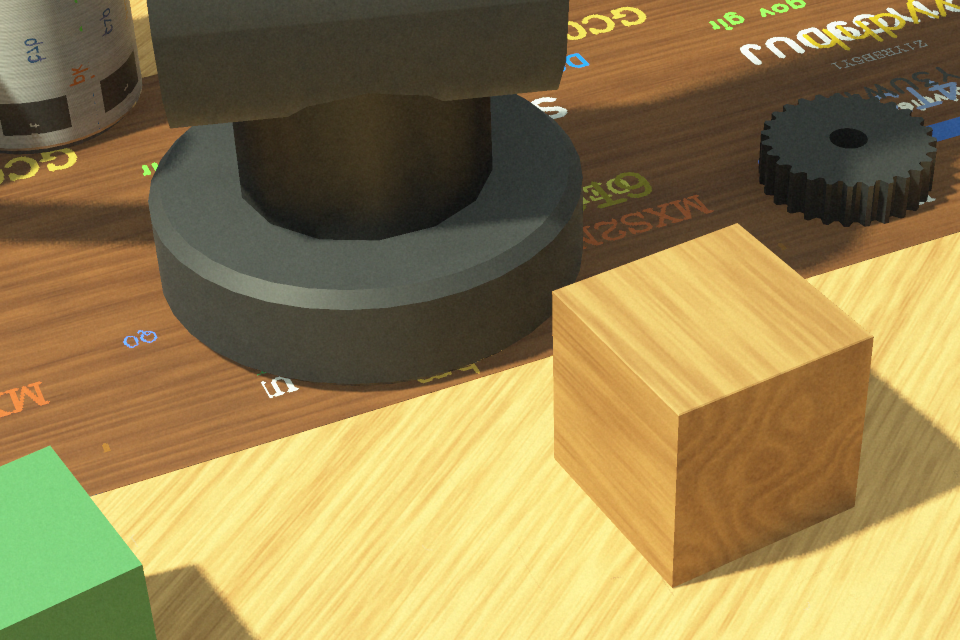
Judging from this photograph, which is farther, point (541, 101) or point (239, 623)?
point (541, 101)

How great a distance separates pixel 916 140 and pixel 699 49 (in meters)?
0.111

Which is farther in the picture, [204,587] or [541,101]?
[541,101]

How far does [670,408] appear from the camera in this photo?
0.476 meters

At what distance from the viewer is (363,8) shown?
0.517m

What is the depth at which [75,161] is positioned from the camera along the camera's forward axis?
0.680 m

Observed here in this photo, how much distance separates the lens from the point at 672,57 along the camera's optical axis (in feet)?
2.372

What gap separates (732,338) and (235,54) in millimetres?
150

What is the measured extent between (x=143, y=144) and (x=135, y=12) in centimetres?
9.7

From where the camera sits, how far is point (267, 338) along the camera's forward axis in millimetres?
570

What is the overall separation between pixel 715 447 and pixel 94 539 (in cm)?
15.2

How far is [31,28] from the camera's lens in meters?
0.652

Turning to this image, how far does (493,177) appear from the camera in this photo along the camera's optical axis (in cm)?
60.0

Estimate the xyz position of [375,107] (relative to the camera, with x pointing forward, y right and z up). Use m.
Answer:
(0.549, -0.029, 0.059)

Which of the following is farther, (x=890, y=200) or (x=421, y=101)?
(x=890, y=200)

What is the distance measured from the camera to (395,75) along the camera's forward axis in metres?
0.536

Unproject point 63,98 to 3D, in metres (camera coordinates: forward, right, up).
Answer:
(0.671, -0.142, 0.075)
